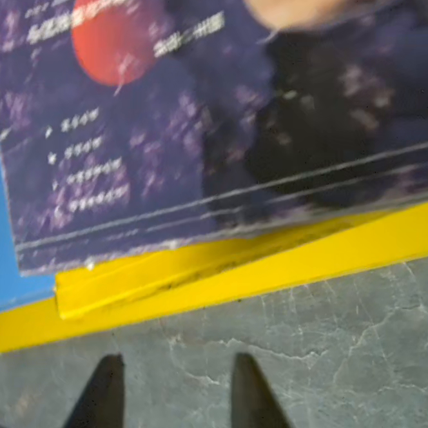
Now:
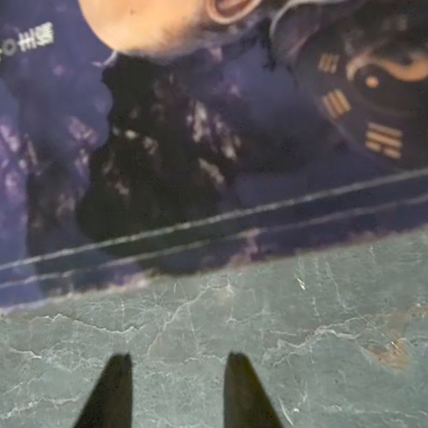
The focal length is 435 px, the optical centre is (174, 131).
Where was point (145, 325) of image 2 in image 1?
[327, 350]
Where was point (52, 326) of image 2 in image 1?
[227, 351]
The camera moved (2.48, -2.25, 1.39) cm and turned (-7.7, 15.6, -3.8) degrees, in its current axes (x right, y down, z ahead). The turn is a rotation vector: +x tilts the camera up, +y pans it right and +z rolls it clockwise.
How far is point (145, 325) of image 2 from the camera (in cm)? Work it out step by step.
Match in image 1: (327, 350)
Lens distortion: small, but non-square pixels can throw off triangulation
Estimated depth: about 24.6 cm
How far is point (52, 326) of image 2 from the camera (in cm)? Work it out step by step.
Match in image 1: (227, 351)
Lens distortion: small, but non-square pixels can throw off triangulation
Estimated depth: about 26.5 cm
